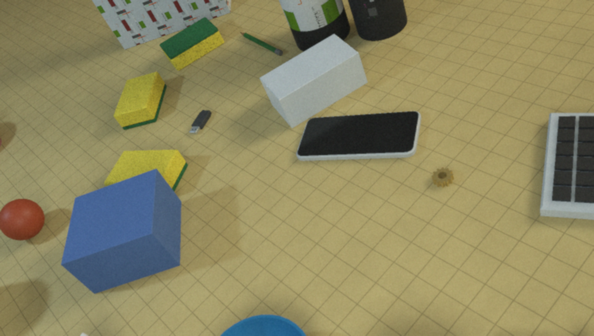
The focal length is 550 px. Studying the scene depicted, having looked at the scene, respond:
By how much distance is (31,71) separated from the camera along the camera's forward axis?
112.9cm

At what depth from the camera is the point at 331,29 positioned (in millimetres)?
812

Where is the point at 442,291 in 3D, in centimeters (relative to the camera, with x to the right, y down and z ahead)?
(13.4, 11.4, 50.8)

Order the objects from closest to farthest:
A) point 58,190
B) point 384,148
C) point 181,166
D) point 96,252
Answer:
point 96,252, point 384,148, point 181,166, point 58,190

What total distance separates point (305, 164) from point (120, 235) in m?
0.232

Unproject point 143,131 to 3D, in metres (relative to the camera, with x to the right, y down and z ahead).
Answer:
(-0.236, -0.057, 0.848)

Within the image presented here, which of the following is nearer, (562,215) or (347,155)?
(562,215)

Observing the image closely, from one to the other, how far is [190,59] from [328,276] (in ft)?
1.704

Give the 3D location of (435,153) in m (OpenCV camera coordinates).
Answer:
(0.156, -0.016, 0.623)

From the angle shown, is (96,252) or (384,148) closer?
(96,252)

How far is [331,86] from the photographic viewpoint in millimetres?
724

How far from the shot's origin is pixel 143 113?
83.9 cm

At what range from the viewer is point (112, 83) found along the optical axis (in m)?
0.982

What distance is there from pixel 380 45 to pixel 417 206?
1.003ft

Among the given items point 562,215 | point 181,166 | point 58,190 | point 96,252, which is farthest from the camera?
point 58,190

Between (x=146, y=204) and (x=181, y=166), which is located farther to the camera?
(x=181, y=166)

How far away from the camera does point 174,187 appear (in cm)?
72.6

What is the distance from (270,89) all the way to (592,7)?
423 millimetres

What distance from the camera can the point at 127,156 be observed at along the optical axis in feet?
2.492

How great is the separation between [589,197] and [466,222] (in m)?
0.112

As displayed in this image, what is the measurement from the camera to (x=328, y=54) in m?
0.731

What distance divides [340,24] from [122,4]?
42.3cm

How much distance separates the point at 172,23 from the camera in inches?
40.25
